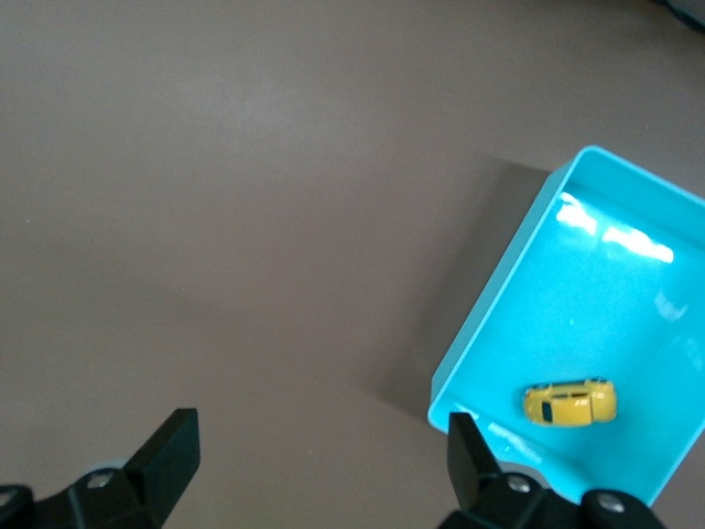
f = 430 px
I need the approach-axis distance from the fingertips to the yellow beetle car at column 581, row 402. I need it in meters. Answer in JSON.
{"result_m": 0.305}

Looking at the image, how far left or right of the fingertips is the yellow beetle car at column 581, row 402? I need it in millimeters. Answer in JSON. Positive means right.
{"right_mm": 273}

